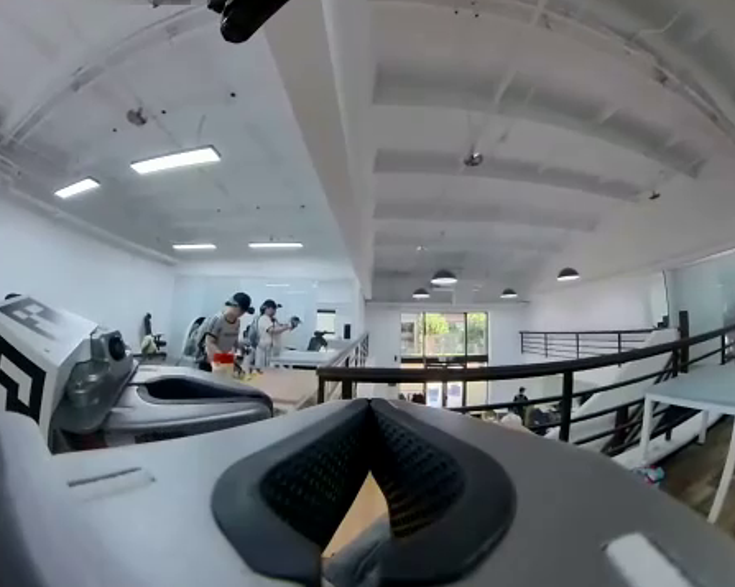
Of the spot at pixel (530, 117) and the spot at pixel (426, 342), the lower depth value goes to the spot at pixel (530, 117).
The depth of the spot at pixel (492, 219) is 4.70 m.
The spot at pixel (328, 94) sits 0.84 m from the camera.
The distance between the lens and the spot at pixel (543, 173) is 3.35 m.
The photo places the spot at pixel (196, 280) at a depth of 6.13 m.
